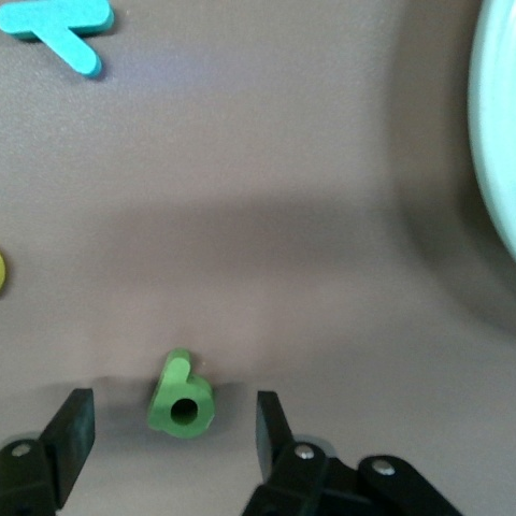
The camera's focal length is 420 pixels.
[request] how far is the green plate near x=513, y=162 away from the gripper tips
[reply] 148 millimetres
